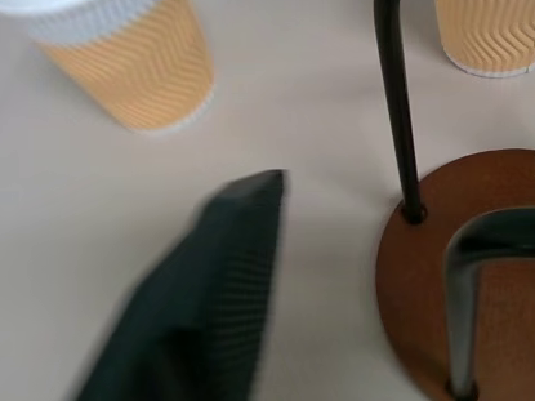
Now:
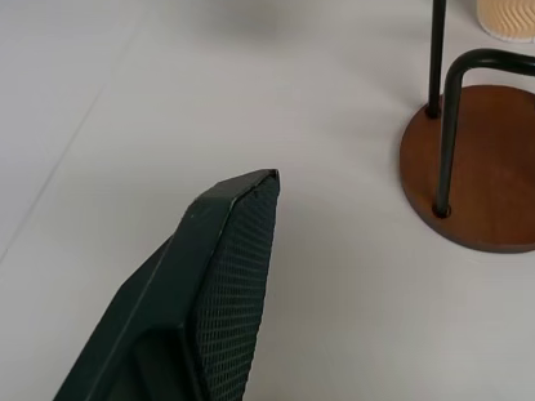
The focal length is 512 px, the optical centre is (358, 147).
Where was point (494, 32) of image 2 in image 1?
[472, 68]
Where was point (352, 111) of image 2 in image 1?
[294, 229]
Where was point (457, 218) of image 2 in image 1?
[489, 399]
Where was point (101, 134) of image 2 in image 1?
out of view
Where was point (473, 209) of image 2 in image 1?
[514, 376]
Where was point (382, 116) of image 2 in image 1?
[339, 229]
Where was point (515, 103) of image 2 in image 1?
[531, 171]
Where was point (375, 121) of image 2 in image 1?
[331, 240]
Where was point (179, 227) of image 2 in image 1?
on the gripper
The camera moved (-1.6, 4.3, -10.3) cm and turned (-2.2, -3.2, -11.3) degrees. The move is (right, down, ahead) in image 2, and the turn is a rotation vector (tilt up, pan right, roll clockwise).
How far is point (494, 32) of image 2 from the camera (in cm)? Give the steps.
Match in image 1: (472, 68)
Lens distortion: small
With the camera's turn undone = (472, 68) rotated by (2.2, 3.2, 11.3) degrees = (519, 74)
Parallax in y = 74 - 32 = 42 px
Pixels from centre = 74 - 147 = -73 px
Depth = (focal length * move down - pixels from centre * move ahead) / parallax = (512 * 4.3 - (-73) * (-10.3)) / 42 = (2201.6 - 751.9) / 42 = 1449.7 / 42 = 34.5 cm
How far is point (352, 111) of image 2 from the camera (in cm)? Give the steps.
Match in image 1: (294, 229)
Lens distortion: small
With the camera's turn undone = (294, 229) rotated by (2.2, 3.2, 11.3) degrees = (310, 197)
Parallax in y = 197 - 111 = 86 px
Pixels from centre = 197 - 147 = 50 px
Depth = (focal length * move down - pixels from centre * move ahead) / parallax = (512 * 4.3 - 50 * (-10.3)) / 86 = (2201.6 - (-515)) / 86 = 2716.6 / 86 = 31.6 cm
